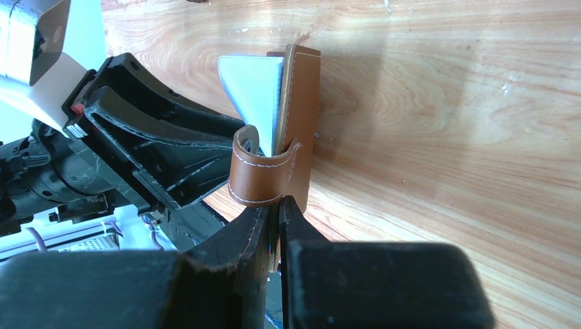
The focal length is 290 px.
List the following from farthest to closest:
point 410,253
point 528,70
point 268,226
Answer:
point 528,70, point 268,226, point 410,253

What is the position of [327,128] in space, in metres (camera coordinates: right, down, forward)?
(0.029, -0.025, 0.218)

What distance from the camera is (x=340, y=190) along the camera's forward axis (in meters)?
0.219

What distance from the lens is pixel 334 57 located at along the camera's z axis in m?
0.203

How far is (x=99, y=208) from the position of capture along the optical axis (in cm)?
44.9

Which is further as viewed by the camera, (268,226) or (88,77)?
(88,77)

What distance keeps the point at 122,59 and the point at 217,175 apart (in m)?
0.102

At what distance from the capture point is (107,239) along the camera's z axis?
874 millimetres

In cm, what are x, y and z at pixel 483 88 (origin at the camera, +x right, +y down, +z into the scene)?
(9.6, -3.6, 14.2)

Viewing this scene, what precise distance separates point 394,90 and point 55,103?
0.199m

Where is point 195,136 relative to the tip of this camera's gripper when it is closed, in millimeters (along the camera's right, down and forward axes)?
(-57, -36, 51)

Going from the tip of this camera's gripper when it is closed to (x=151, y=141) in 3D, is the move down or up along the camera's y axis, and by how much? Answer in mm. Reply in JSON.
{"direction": "up", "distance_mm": 32}

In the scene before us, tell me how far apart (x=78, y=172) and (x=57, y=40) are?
84 mm

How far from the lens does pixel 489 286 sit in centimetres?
15.4

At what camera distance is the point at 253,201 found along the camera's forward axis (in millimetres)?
118

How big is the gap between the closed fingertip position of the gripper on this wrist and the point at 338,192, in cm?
8.4

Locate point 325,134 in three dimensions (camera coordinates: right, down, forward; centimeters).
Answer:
(2.9, -2.1, 22.0)

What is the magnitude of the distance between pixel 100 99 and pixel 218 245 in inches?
5.24

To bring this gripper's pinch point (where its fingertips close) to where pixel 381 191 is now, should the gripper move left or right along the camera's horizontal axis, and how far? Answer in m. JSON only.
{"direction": "right", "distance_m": 0.068}

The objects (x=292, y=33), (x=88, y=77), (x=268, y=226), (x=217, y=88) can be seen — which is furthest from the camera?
(x=217, y=88)

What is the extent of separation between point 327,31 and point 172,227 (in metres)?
0.410

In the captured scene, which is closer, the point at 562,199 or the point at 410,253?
the point at 410,253

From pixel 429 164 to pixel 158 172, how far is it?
0.574ft

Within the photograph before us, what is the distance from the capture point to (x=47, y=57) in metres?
0.163

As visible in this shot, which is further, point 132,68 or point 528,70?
point 132,68

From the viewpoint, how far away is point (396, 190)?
185mm

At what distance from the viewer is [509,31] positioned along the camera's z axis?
0.431 feet
